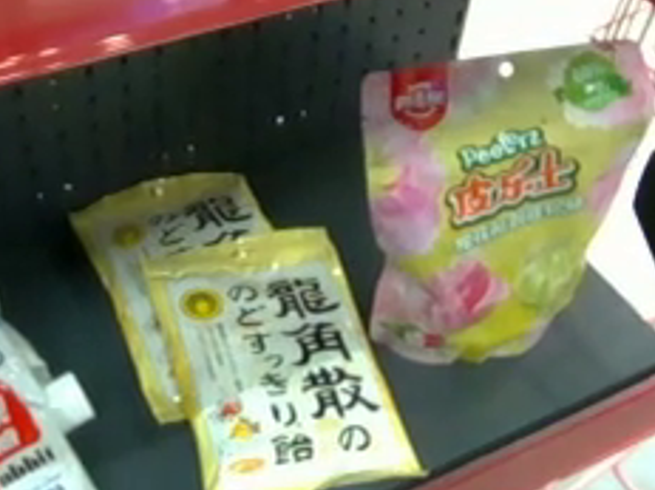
Question: Give me the depth of the spot at pixel 395,369. Round it.
Answer: 62 cm.

Question: How far back from the lens is the spot at pixel 429,454? Round it.
Answer: 58 cm.

Question: Camera-to-spot at pixel 4,270 range? Round it.
Answer: 63 cm.

Question: Depth estimate for the spot at pixel 253,97, please. Round it.
Answer: 69 cm.

